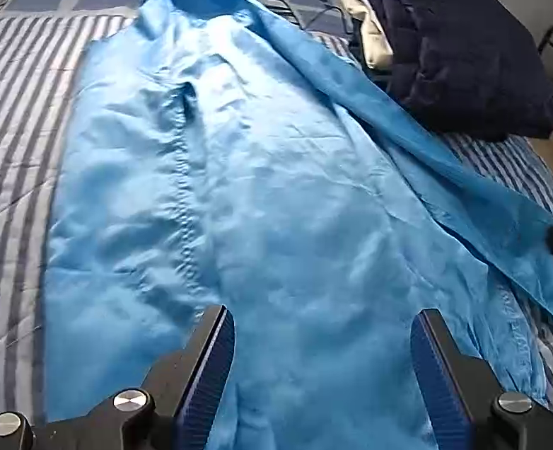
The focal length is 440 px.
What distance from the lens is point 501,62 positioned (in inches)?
21.58

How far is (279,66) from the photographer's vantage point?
1.939 ft

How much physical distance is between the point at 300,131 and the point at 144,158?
19.0 cm

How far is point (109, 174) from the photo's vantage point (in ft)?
1.287

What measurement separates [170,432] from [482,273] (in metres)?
0.395

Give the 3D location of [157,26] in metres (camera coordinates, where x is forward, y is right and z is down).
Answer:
(0.589, -0.185, -0.295)

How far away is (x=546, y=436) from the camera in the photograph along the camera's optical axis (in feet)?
0.198

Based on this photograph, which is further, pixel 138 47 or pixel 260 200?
pixel 138 47

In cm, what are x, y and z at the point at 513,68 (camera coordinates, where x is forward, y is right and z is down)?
(55.1, 35.2, -23.4)

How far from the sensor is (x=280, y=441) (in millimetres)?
277

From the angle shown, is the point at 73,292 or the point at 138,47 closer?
the point at 73,292

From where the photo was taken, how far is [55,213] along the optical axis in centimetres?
34.7

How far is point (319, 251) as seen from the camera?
0.398m

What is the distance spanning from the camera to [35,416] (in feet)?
0.820

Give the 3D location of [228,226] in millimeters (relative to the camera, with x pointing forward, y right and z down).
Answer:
(393, -43, 1)

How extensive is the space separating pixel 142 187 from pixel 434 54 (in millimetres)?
409

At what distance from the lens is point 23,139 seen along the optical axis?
40.8 cm

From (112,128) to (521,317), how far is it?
0.470 metres

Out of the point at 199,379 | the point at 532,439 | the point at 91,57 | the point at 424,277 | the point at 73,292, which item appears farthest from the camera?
the point at 91,57

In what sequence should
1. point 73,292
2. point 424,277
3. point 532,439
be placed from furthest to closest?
1. point 424,277
2. point 73,292
3. point 532,439

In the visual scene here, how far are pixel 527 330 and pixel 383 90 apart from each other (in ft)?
1.267

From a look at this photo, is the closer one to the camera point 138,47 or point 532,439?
point 532,439

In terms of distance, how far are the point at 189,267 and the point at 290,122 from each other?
24.9cm
